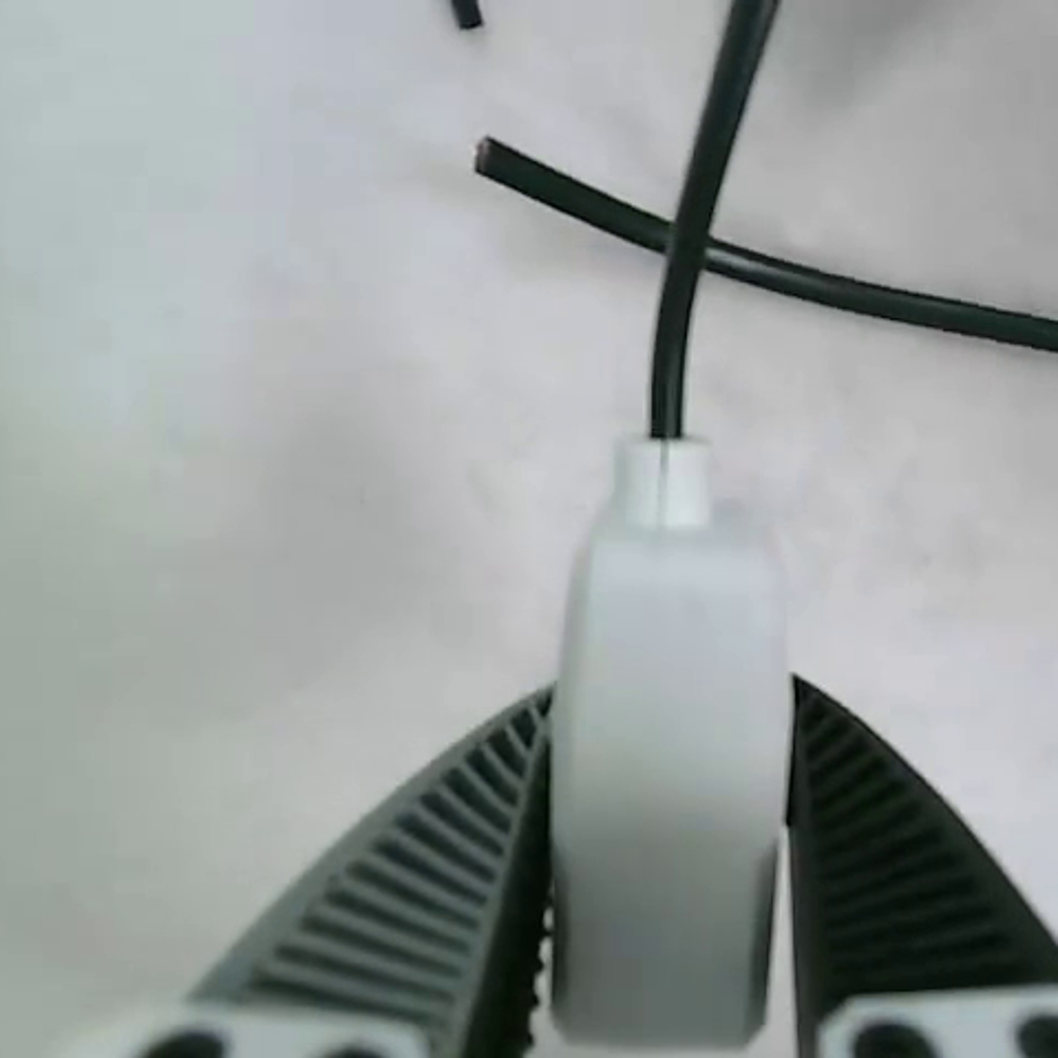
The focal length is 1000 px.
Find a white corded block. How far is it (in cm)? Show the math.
Pixel: (670, 716)
Opposite edges: (553, 743), (789, 743)
Span in the image = 789 - 553 = 236 px
Actual span ≈ 2.6 cm
Depth = focal length * actual span / span in the image = 1000 * 2.6 / 236 = 11.0 cm
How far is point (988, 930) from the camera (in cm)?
8.9
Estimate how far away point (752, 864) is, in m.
0.108
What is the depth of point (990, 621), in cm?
20.2
